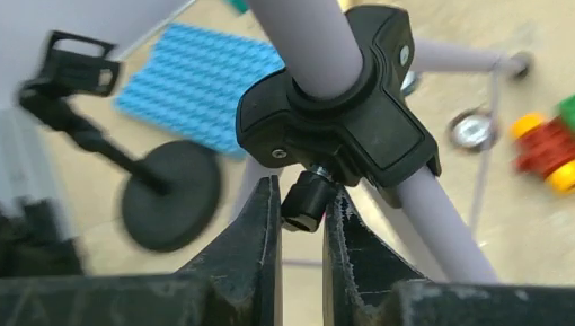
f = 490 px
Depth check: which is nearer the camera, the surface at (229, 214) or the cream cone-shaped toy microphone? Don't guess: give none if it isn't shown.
none
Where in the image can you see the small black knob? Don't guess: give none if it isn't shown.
(307, 200)
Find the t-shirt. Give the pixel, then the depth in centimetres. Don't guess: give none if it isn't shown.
none
